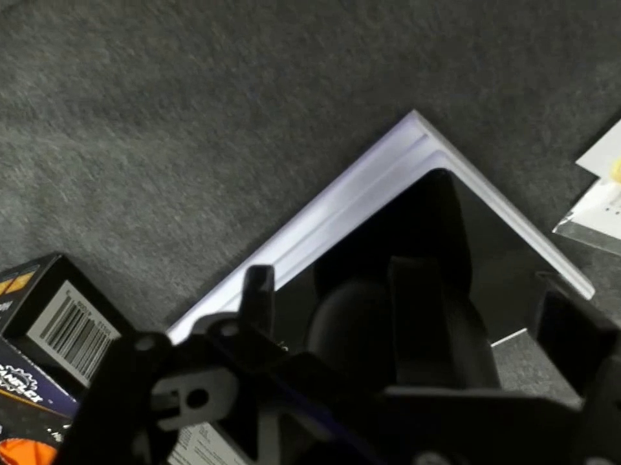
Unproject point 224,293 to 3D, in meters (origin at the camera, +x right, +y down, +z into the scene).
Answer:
(-0.046, 0.033, 0.257)

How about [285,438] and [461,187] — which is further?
[461,187]

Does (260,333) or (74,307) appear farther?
(74,307)

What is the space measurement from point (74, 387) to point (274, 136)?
0.17 metres

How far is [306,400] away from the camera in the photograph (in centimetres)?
8.4

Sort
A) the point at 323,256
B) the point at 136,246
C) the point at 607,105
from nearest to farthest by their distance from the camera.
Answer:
the point at 607,105, the point at 323,256, the point at 136,246

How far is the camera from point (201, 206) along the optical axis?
0.789 feet

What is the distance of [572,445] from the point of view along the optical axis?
7.2 cm

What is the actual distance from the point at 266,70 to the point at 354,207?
0.07m

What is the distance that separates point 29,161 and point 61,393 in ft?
0.40

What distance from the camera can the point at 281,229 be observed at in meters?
0.24

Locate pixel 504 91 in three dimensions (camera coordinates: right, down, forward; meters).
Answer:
(0.077, -0.056, 0.188)

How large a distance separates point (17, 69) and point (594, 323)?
0.23 metres

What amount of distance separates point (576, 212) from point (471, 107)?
71mm

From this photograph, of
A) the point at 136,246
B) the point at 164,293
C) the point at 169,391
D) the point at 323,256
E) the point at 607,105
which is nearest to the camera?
the point at 169,391

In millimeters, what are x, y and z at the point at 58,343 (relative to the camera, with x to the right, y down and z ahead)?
(-133, 59, 252)

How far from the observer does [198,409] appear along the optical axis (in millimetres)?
114

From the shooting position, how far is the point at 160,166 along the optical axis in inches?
9.00

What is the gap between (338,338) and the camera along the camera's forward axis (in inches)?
8.07

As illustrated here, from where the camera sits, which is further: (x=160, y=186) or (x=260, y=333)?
(x=160, y=186)

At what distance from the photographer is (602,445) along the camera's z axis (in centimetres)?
7.1

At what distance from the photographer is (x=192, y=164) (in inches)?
8.87

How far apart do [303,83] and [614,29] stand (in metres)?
0.12
